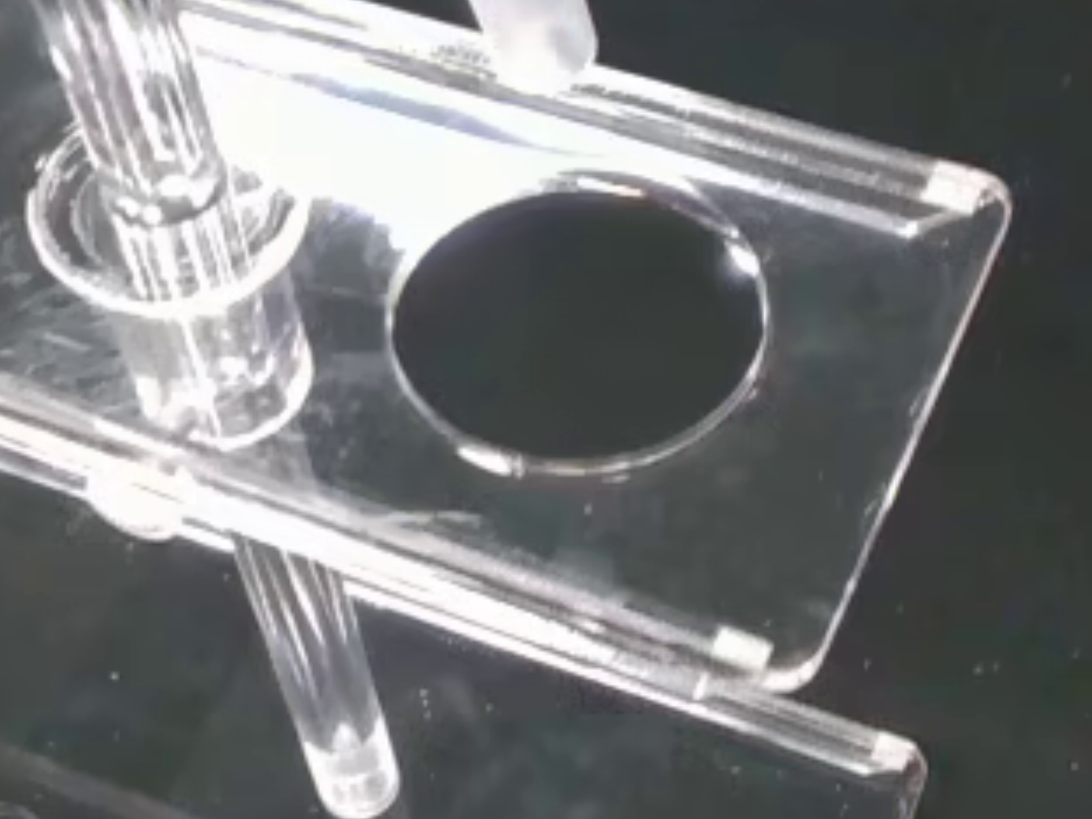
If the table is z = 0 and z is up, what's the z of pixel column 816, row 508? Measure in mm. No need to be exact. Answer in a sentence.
Measured up from the table, pixel column 816, row 508 is at 174 mm.
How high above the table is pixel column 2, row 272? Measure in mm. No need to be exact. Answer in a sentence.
Pixel column 2, row 272 is 176 mm above the table.
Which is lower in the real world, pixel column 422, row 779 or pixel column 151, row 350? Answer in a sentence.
The one that's lower is pixel column 422, row 779.
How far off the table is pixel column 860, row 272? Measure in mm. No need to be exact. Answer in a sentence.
Relative to the table, the height of pixel column 860, row 272 is 175 mm.
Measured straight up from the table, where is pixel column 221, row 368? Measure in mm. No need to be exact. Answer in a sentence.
Pixel column 221, row 368 is 173 mm above the table.
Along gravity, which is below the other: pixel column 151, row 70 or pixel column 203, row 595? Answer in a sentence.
Of pixel column 151, row 70 and pixel column 203, row 595, pixel column 203, row 595 is lower.
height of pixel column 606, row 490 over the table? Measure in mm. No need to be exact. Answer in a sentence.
Measured up from the table, pixel column 606, row 490 is at 174 mm.
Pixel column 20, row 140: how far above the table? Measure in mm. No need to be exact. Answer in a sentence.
Measured up from the table, pixel column 20, row 140 is at 178 mm.
